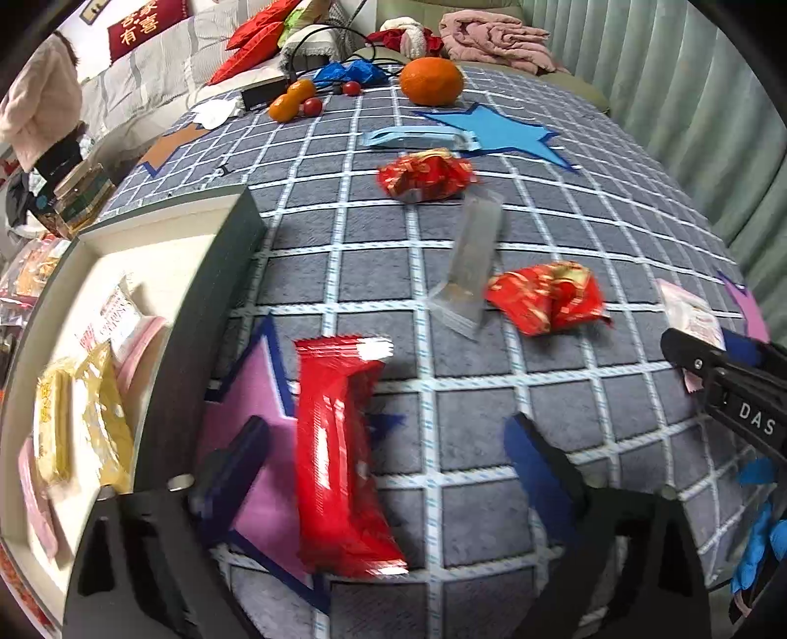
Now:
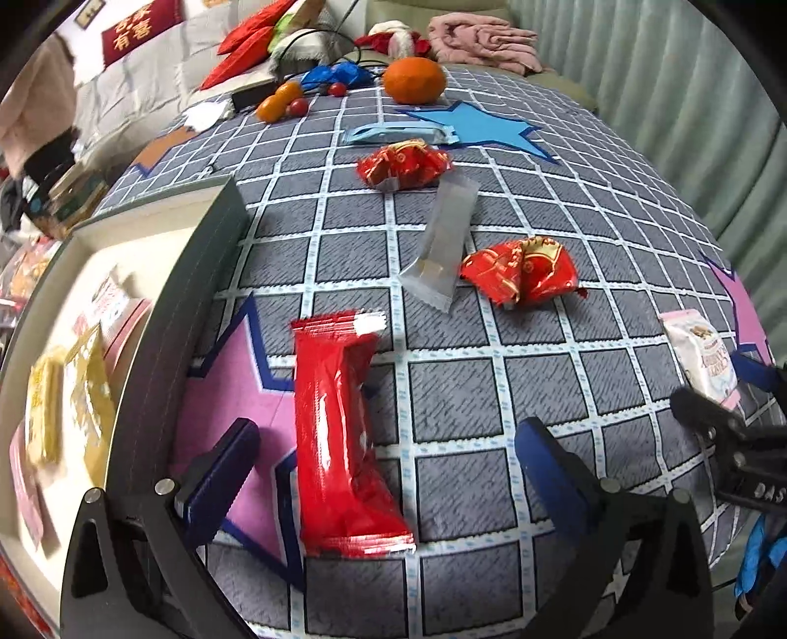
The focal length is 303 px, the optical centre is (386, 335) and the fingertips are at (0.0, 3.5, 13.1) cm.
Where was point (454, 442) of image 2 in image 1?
[478, 471]
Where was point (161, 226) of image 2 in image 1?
[171, 233]
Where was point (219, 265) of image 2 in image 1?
[235, 280]
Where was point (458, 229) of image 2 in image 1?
[484, 248]
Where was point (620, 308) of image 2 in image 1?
[640, 331]
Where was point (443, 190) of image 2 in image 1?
[469, 206]
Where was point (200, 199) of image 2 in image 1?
[214, 207]
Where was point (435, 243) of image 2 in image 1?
[463, 264]
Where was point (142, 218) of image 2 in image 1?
[151, 225]
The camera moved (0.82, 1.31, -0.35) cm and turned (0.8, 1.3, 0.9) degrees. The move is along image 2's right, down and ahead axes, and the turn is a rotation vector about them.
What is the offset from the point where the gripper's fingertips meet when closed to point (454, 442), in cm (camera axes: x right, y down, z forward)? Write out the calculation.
In image 1: (478, 471)
Lens distortion: too large to triangulate
Depth by eye ≈ 10.7 cm
Right of the camera ≈ 2.5 cm
Down from the camera ≈ 4.0 cm
From the fingertips = (right, down, depth) - fingertips = (2.5, 4.0, 10.7) - (0.0, 3.5, 13.1) = (2.5, 0.5, -2.4) cm
Between the fingers? maybe
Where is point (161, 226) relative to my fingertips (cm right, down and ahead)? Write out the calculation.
In image 1: (171, 233)
Lens distortion: too large to triangulate
Depth by eye ≈ 16.7 cm
Right of the camera ≈ -16.6 cm
Down from the camera ≈ -8.0 cm
From the fingertips = (right, down, depth) - fingertips = (-16.6, -8.0, 16.7) - (0.0, 3.5, 13.1) = (-16.6, -11.5, 3.6) cm
Between the fingers? no
